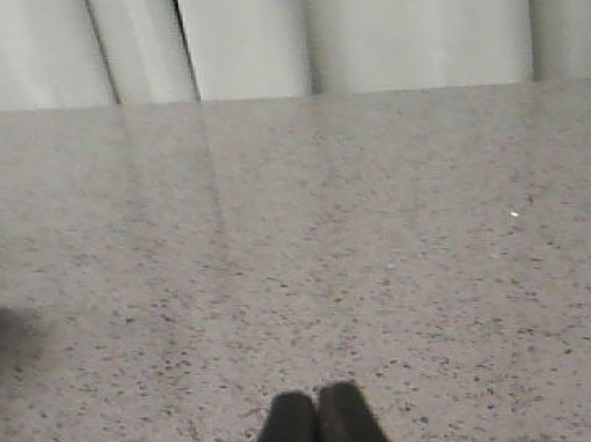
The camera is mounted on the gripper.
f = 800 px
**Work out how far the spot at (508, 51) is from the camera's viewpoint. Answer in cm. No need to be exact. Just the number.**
57

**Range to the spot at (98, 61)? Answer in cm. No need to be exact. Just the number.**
68

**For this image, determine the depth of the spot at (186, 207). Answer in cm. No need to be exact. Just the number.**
47

